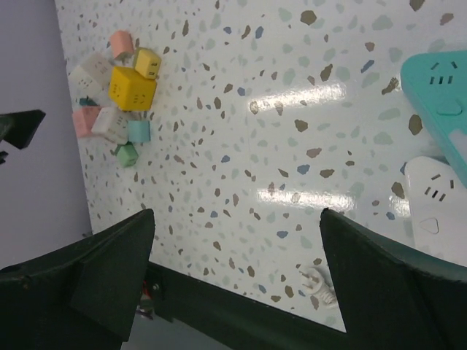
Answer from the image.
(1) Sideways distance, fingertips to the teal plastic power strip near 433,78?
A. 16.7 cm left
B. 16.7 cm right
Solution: B
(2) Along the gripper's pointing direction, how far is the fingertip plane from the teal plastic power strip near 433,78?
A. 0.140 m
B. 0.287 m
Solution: A
